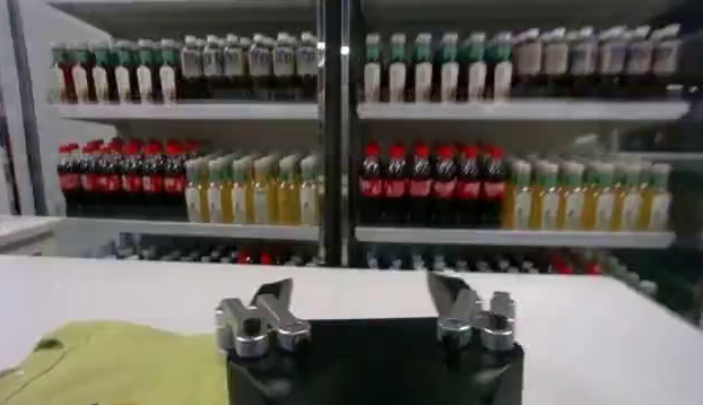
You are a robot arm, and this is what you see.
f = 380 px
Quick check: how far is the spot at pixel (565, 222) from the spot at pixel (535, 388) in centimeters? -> ~85.6 cm
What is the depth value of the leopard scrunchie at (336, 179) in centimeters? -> I can't tell, because I don't see any leopard scrunchie.
